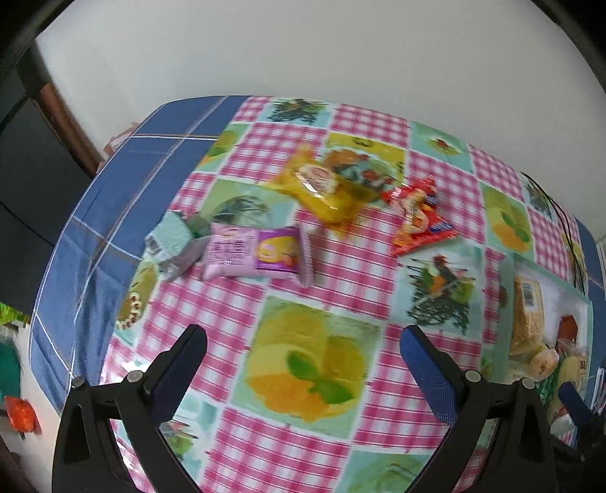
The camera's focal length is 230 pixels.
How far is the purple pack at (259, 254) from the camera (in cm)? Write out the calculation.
Actual size: about 10.5 cm
Edges: (204, 254), (310, 255)
Size in pixels = sqrt((310 - 204)^2 + (255 - 254)^2) = 106 px
Distance from the camera = focal length * actual size / size in pixels = 230 * 10.5 / 106 = 22.8 cm
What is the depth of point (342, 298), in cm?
22.3
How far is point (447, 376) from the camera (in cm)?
6.4
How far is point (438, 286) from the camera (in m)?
0.222
